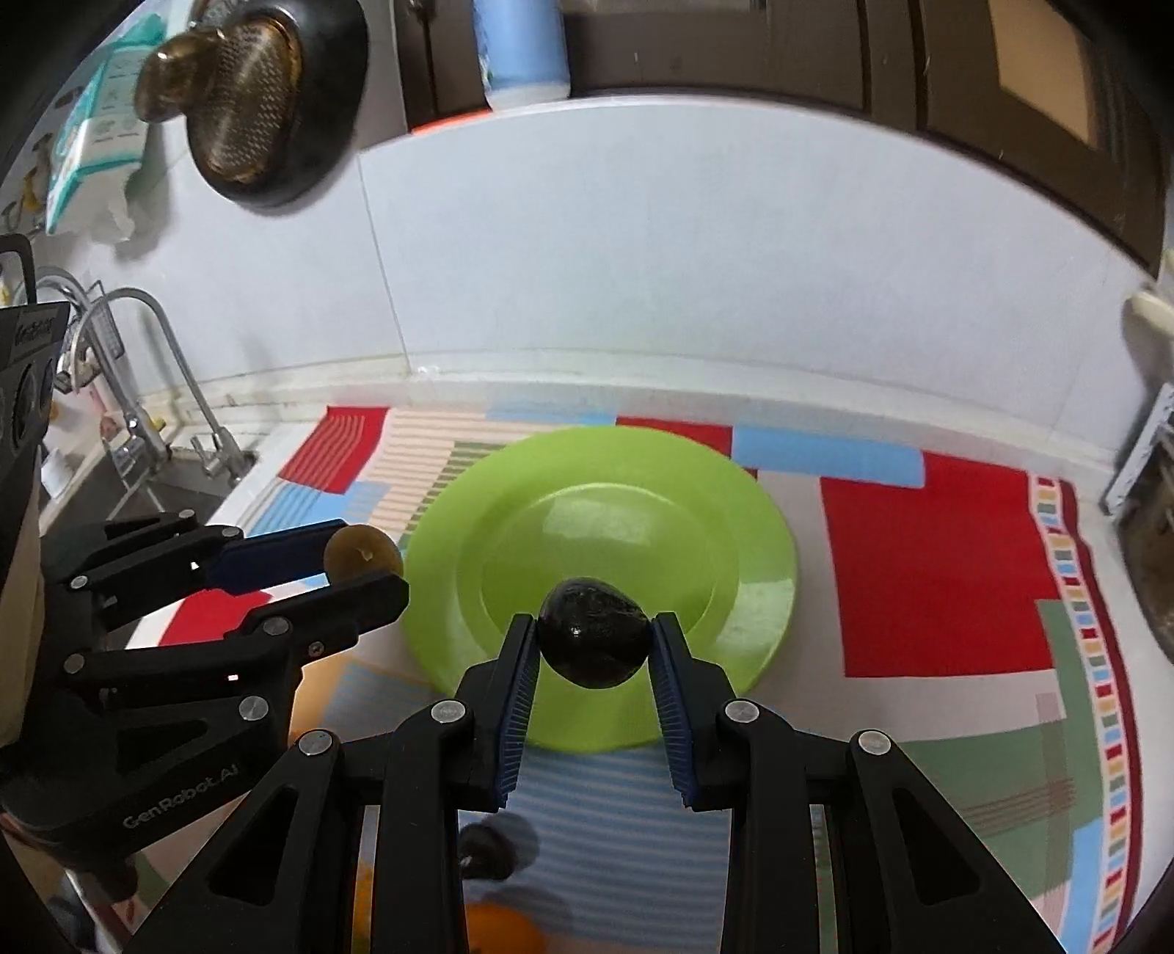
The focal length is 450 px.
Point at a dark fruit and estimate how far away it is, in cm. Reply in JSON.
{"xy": [593, 634], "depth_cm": 10.1}
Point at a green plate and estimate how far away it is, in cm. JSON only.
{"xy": [654, 514], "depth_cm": 27.2}
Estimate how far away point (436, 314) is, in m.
0.32
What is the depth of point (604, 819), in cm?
15.9
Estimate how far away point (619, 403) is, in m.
0.33
